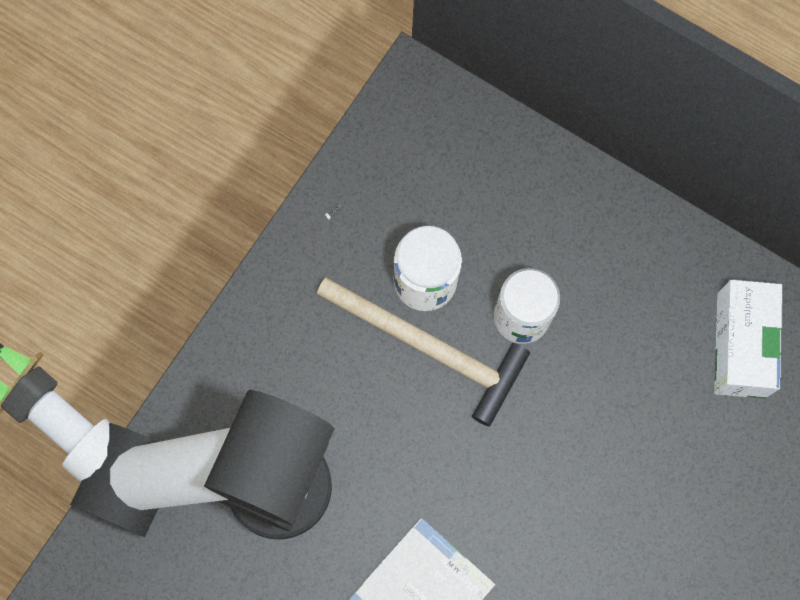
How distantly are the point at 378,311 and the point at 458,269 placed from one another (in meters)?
0.132

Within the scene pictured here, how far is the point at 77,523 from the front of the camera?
1.726m

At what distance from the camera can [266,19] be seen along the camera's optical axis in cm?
275.0

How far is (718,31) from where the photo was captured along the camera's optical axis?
2.759 m

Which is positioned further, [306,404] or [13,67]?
[13,67]

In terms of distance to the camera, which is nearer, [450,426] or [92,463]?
[92,463]

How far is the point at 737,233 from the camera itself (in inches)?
72.21

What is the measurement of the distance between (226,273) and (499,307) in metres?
1.010

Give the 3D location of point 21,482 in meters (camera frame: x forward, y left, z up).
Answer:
(2.515, 0.694, -0.335)

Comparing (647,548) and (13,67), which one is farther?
(13,67)

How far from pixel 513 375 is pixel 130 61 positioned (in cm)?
131.1

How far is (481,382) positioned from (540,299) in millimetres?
143

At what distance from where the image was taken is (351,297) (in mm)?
1778

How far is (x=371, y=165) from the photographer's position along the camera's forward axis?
72.82 inches

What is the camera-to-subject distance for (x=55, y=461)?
99.44 inches

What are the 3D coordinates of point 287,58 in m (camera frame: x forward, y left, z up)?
(2.730, 0.224, 0.481)

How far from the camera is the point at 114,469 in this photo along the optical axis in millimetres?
1634
